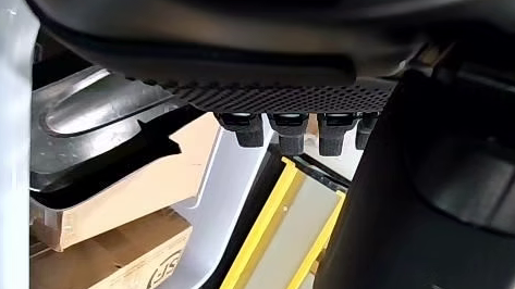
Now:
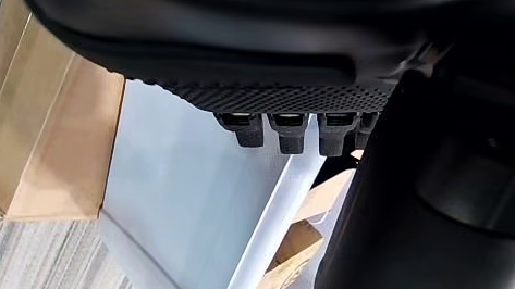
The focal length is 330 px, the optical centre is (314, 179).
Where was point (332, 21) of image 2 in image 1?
on the gripper
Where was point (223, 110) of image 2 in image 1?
on the gripper
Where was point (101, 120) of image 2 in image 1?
out of view
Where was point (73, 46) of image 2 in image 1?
on the gripper
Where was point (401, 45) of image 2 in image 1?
on the gripper
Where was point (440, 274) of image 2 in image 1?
on the gripper
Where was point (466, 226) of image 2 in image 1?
on the gripper
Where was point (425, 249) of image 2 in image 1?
on the gripper
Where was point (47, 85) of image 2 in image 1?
out of view
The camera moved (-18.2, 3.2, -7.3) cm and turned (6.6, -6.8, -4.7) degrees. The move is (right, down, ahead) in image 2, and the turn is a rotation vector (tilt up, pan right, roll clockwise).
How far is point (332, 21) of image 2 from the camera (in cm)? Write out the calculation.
Same point in image 1: it moves with the camera, so can't triangulate
Depth by eye ≈ 4.8 cm
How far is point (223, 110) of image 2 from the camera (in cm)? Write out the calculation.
Same point in image 1: it moves with the camera, so can't triangulate
Depth by eye ≈ 9.9 cm
